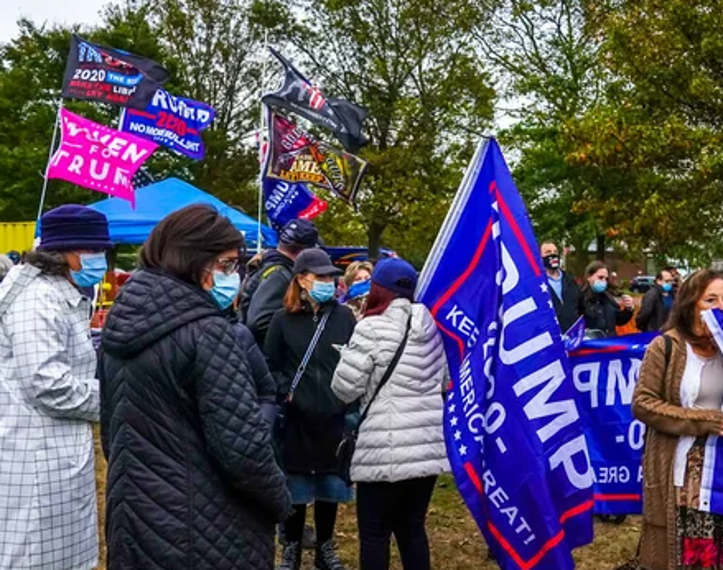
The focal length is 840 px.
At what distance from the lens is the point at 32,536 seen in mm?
2833

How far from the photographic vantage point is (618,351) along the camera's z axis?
5.54 m

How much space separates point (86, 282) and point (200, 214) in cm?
87

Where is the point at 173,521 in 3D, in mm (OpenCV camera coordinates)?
(-529, 666, 2334)

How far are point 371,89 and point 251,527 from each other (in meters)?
27.4

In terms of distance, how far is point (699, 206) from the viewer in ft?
63.4

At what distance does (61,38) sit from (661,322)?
2641 cm

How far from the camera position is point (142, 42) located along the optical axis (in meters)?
28.8

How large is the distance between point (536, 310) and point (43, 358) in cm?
206

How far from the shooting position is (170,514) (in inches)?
91.9

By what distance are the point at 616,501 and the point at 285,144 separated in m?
6.43

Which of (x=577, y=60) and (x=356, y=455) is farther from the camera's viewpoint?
(x=577, y=60)

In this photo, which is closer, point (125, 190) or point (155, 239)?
point (155, 239)

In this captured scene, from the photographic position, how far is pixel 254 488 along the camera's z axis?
93.7 inches

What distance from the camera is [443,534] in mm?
5880

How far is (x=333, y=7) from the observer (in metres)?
28.6

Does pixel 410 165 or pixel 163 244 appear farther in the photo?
pixel 410 165

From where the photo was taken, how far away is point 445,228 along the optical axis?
12.7 ft

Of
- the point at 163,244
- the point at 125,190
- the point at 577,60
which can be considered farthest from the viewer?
the point at 577,60

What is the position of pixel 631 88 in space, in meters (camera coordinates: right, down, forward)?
(7.32, -5.35, 23.23)

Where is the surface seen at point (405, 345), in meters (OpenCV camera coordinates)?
(0.21, 0.28, 3.96)

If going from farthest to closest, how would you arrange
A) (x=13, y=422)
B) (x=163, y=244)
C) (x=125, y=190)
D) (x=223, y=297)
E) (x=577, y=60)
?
1. (x=577, y=60)
2. (x=125, y=190)
3. (x=223, y=297)
4. (x=13, y=422)
5. (x=163, y=244)

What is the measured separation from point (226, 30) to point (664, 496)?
29.8 metres
